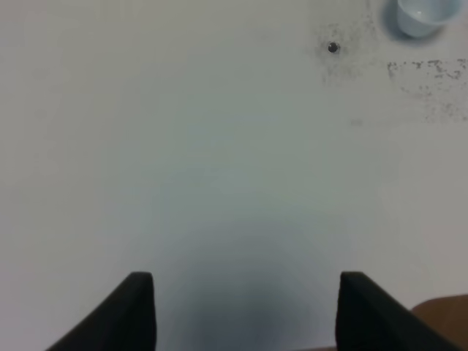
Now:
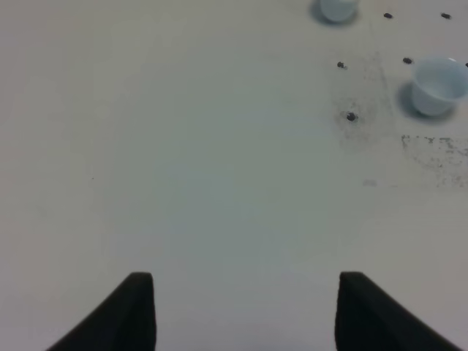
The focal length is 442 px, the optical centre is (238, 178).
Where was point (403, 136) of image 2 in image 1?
[389, 64]
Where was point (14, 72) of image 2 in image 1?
out of view
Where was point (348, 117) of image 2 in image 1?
[329, 48]
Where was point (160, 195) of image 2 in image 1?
[140, 164]
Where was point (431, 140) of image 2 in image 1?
[418, 64]
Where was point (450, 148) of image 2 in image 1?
[439, 71]
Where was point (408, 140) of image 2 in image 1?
[395, 68]
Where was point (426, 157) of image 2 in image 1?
[414, 86]
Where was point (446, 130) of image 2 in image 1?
[434, 51]
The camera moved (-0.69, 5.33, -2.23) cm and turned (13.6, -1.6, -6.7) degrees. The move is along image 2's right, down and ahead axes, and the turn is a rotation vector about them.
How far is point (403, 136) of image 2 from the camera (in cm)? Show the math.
Same point in image 1: (389, 64)
Lens distortion: small
Corrected for the turn = (389, 64) rotated by (-13.6, 1.6, 6.7) degrees = (405, 189)
Disparity in y = 189 - 136 = 53 px
Pixels from centre = 189 - 178 = 11 px
Depth = (focal length * move down - pixels from centre * move ahead) / disparity = (442 * 5.33 - 11 * (-2.23)) / 53 = (2355.86 - (-24.53)) / 53 = 2380.39 / 53 = 44.9 cm
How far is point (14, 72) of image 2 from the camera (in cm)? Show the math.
Same point in image 1: out of view, so can't triangulate
Estimated depth ~ 46.9 cm
